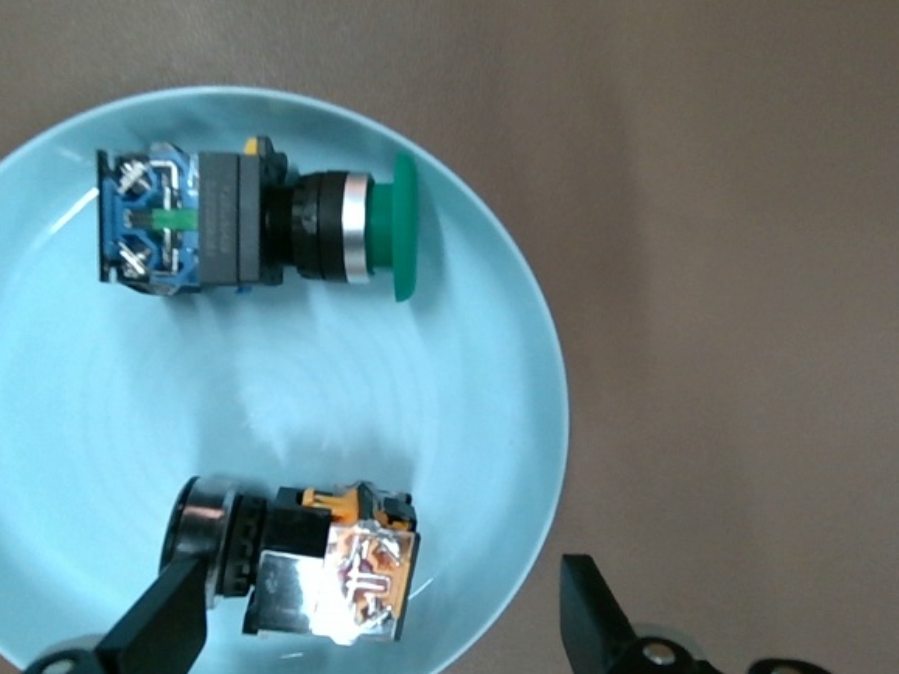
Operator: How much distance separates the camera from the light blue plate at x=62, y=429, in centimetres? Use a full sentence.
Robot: The estimated depth of the light blue plate at x=62, y=429 from the camera is 17.9 cm.
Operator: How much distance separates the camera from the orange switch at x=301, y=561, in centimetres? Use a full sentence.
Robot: The estimated depth of the orange switch at x=301, y=561 from the camera is 16.1 cm.
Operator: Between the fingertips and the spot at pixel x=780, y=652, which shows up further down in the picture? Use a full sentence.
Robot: In the picture, the spot at pixel x=780, y=652 appears further down.
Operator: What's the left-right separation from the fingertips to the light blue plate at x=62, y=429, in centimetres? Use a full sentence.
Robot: The horizontal offset in the image from the tool tip to the light blue plate at x=62, y=429 is 9.8 cm left.
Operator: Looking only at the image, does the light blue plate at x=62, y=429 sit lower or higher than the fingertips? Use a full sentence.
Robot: The light blue plate at x=62, y=429 is higher in the image.
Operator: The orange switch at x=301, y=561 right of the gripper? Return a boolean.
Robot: False
